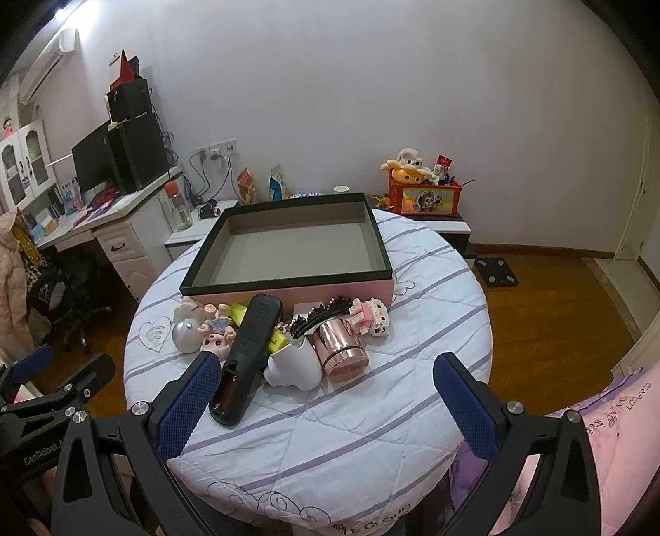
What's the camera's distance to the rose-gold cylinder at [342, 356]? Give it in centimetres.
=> That's 24.0 cm.
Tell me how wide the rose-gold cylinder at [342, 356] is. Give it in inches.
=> Something like 1.7 in.
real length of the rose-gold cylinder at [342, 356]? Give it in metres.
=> That's around 0.066 m.
